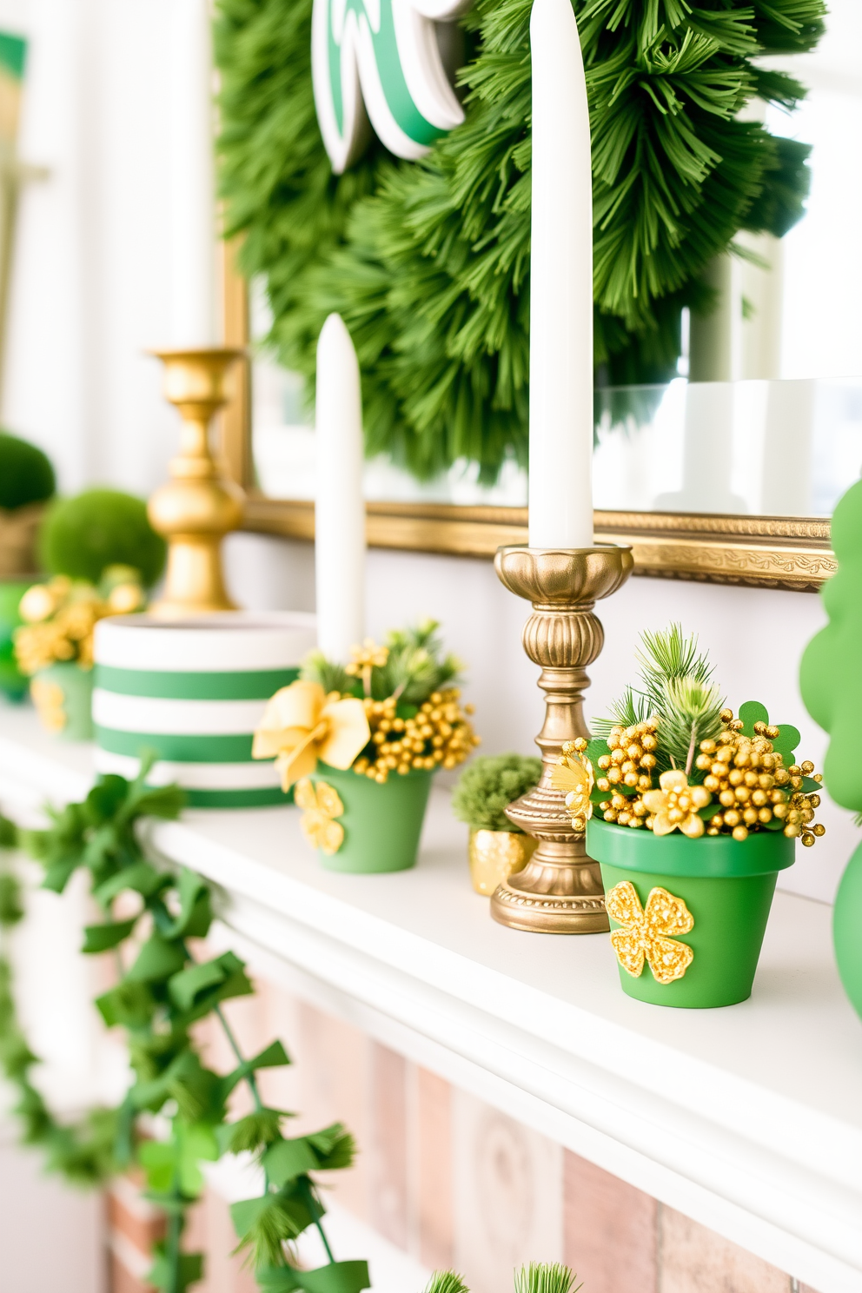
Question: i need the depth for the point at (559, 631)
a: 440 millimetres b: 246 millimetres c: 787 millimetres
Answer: c

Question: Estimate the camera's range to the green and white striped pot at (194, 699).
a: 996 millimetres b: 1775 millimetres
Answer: a

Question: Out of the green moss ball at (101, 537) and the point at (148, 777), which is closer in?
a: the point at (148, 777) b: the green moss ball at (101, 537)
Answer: a

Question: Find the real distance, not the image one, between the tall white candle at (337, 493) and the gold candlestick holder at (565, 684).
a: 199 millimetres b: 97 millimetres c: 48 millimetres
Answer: a

